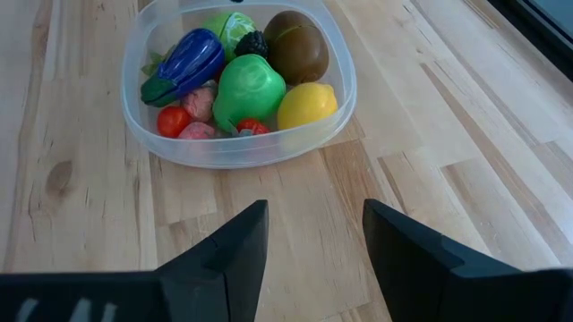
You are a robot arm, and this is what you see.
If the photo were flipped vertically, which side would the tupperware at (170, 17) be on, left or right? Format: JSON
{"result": "left"}

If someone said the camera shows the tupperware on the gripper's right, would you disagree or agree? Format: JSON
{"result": "disagree"}

